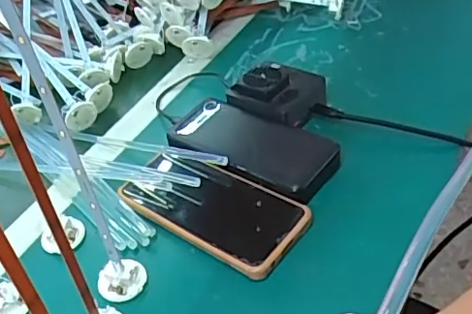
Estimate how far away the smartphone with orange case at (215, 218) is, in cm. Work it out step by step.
Opposite edges: (148, 163), (293, 246)
Actual size ≈ 14.4 cm
Size in the image = sqrt((293 - 148)^2 + (246 - 163)^2) = 167 px
Focal length ≈ 540 px
Distance from the camera = focal length * actual size / size in the image = 540 * 14.4 / 167 = 46.6 cm
